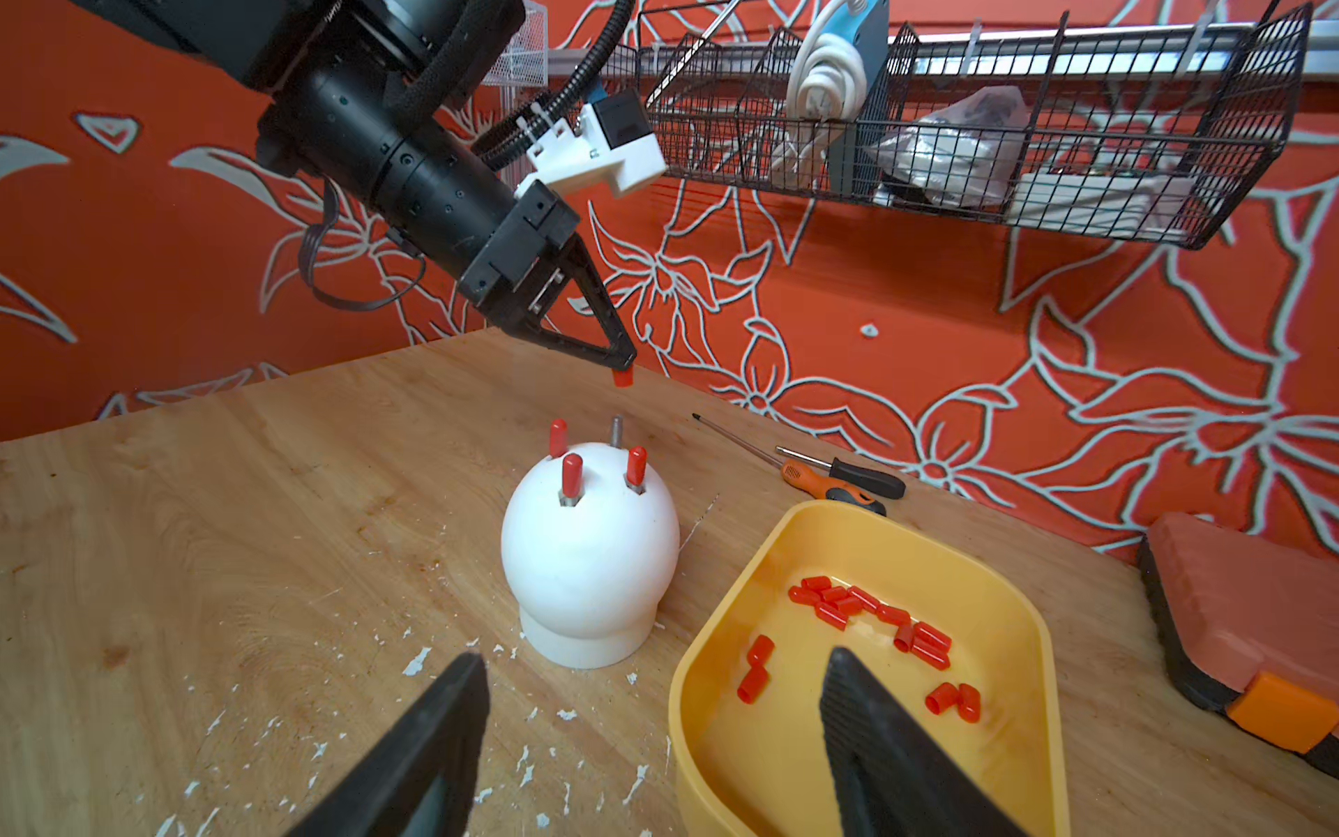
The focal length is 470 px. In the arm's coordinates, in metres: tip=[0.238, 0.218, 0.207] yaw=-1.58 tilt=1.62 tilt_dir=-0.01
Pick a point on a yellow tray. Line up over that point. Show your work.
Yellow tray: pixel (789, 702)
Spot straight below the gripper: below the picture
Gap right in the picture ≈ 0.105 m
Gap up in the picture ≈ 0.138 m
Picture right, in the arm's axes = (cos(yaw), sin(yaw)) = (cos(-1.58), sin(-1.58)) = (-0.009, -1.000)
Picture up, in the arm's axes = (-sin(yaw), cos(yaw)) = (1.000, -0.009)
Move = gap right * picture right + gap up * picture up = 0.105 * (-0.009, -1.000) + 0.138 * (1.000, -0.009) = (0.137, -0.106) m
New position = tip + move = (0.238, 0.218) + (0.137, -0.106) = (0.375, 0.112) m
Length of the move = sqrt(0.137^2 + (-0.106)^2) = 0.173 m
Lined up before moving (within 0.02 m)? 0.173 >= 0.02, so no
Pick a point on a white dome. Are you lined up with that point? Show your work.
White dome: pixel (591, 542)
Spot straight below the gripper: below the picture
Gap right in the picture ≈ -0.029 m
Gap up in the picture ≈ 0.152 m
Picture right, in the arm's axes = (cos(yaw), sin(yaw)) = (cos(-1.58), sin(-1.58)) = (-0.009, -1.000)
Picture up, in the arm's axes = (-sin(yaw), cos(yaw)) = (1.000, -0.009)
Move = gap right * picture right + gap up * picture up = -0.029 * (-0.009, -1.000) + 0.152 * (1.000, -0.009) = (0.152, 0.028) m
New position = tip + move = (0.238, 0.218) + (0.152, 0.028) = (0.390, 0.246) m
Length of the move = sqrt(0.152^2 + 0.028^2) = 0.155 m
Lined up (within 0.02 m)? 0.155 >= 0.02, so no
